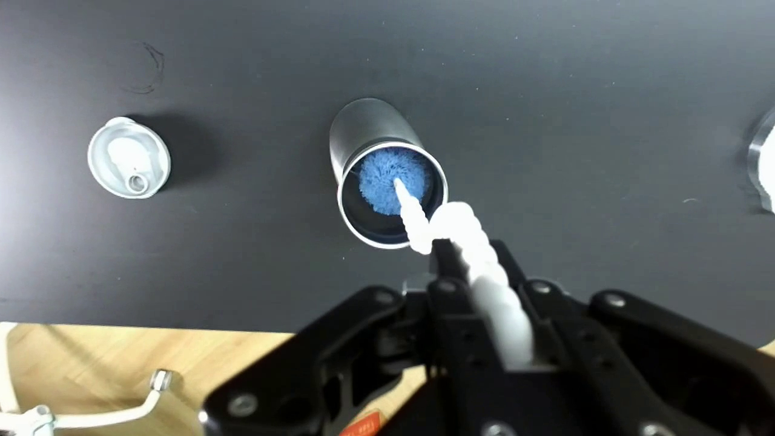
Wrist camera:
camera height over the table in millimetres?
556mm.
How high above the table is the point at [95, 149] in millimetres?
15mm.
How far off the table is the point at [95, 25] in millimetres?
0mm.
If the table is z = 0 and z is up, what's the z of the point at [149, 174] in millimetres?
16mm.
